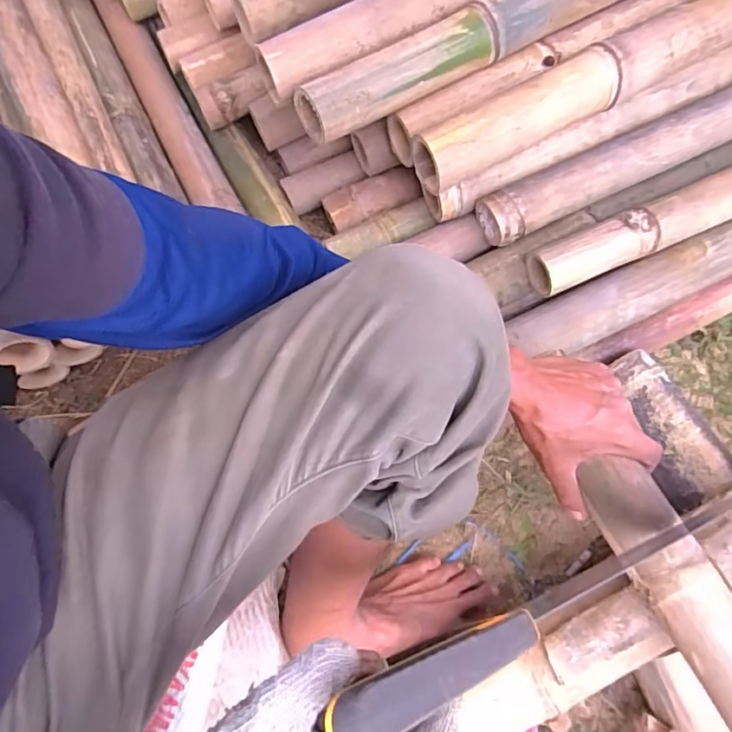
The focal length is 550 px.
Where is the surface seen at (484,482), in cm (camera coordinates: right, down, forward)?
(14.7, 14.4, 68.2)

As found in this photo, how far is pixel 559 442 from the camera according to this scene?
0.479m

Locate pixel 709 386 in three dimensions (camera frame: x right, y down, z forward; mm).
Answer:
(448, 26, 718)

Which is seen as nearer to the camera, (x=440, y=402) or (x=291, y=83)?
(x=440, y=402)

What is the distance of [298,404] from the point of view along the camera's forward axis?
1.008 ft

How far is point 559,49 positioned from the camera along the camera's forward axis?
0.639 metres

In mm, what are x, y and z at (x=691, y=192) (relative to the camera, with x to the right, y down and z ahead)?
(373, -200, 626)

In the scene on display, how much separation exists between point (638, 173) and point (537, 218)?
0.140 m

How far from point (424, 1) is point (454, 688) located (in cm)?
65.9

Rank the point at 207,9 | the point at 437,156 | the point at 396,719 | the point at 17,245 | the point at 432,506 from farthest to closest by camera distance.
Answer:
the point at 207,9, the point at 437,156, the point at 432,506, the point at 396,719, the point at 17,245

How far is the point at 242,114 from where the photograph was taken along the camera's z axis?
0.780 m

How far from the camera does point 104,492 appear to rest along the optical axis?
0.363m

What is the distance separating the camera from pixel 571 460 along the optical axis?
48.5 cm

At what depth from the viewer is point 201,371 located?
0.337 meters

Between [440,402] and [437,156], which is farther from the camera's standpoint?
[437,156]

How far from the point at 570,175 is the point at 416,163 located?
0.180 m

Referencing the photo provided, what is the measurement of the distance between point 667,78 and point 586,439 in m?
0.483

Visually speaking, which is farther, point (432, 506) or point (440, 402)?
point (432, 506)

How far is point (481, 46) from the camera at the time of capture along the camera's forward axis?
59.2 centimetres

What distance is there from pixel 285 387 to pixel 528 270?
0.416 meters

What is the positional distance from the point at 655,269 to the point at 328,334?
1.661 feet

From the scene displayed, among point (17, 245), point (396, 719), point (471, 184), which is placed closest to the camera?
point (17, 245)

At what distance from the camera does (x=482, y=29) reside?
0.590 m
